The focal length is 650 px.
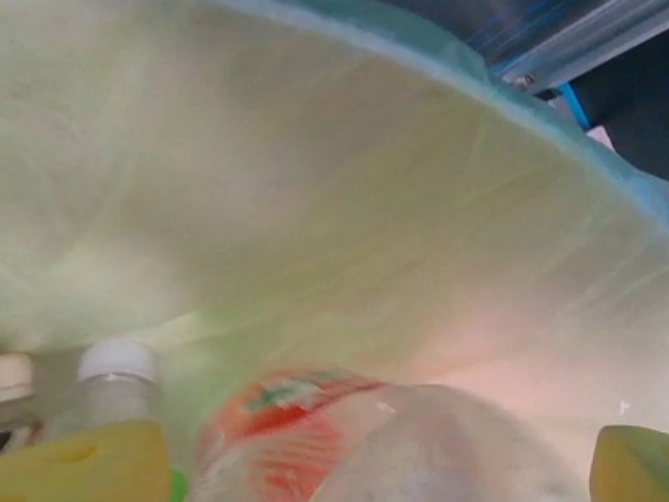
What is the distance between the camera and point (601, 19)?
1.531 ft

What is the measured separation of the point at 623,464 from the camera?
0.267ft

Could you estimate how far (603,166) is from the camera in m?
0.090

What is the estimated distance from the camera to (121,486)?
0.274 ft

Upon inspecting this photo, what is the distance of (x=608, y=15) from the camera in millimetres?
463

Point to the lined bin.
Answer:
[338, 204]

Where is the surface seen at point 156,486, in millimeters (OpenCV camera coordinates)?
(-26, 34, 96)

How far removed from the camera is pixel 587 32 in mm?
484

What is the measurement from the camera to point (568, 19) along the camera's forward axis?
17.63 inches

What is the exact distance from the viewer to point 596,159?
9.0 centimetres

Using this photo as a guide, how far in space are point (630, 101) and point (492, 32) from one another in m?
0.214

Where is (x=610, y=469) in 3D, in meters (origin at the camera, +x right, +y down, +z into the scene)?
(0.037, 0.030, 0.086)

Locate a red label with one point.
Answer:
(297, 464)
